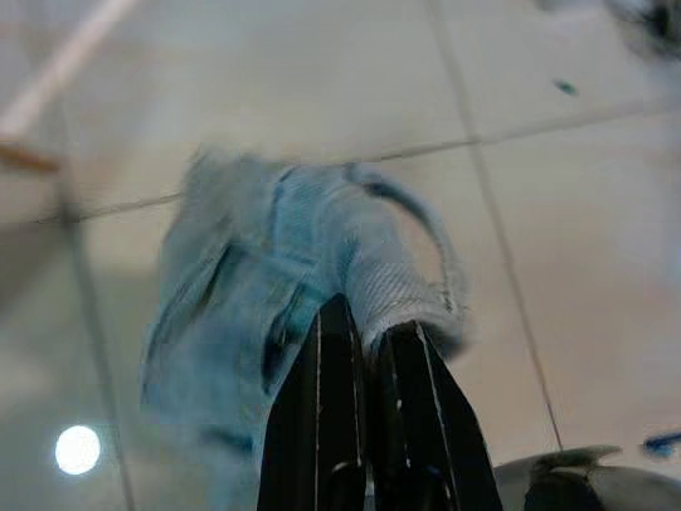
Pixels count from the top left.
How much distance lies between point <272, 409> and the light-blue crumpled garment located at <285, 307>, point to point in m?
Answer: 0.066 meters
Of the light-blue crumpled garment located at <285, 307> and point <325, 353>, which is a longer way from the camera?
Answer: the light-blue crumpled garment located at <285, 307>
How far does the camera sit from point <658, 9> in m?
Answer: 0.970 meters
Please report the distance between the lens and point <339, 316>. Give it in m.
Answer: 0.093 meters
